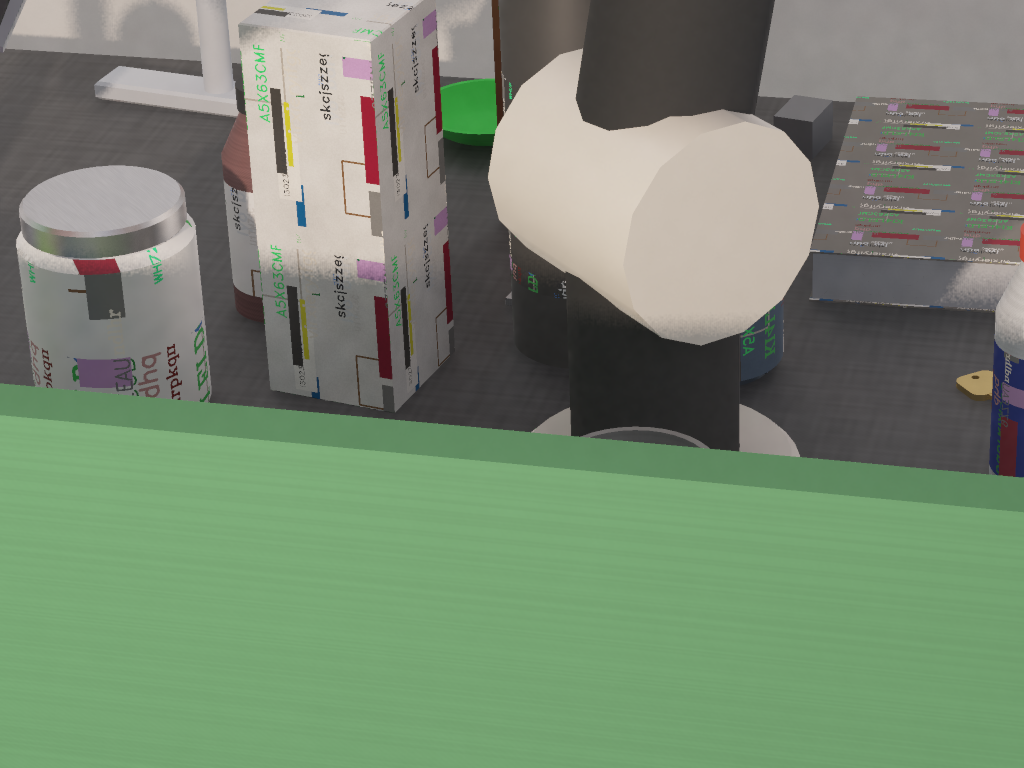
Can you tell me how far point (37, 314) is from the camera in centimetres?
144.3

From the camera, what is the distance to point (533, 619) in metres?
0.93

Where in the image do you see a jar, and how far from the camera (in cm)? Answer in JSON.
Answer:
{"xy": [113, 285], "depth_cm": 142.0}

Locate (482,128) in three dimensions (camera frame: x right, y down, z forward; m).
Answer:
(-0.018, -0.153, 1.782)

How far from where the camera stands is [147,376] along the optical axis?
1.45 metres

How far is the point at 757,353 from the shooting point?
1484mm

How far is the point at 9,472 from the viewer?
0.96 metres

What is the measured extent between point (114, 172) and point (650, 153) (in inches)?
13.56

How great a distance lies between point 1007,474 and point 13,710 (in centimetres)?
54.3

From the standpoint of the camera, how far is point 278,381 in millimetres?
1505

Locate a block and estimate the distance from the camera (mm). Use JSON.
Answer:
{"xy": [807, 123], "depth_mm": 1724}

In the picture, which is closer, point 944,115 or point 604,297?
point 604,297

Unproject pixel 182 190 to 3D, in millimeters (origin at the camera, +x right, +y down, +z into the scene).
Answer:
(-161, -94, 1452)

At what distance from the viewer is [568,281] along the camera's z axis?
1.31 meters

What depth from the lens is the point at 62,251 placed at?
141.8 centimetres

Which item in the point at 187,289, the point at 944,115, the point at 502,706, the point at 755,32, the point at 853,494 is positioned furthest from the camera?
the point at 944,115

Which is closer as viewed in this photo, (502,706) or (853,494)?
(853,494)

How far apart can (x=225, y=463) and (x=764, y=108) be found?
3.023 ft

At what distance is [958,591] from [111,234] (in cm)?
62.9
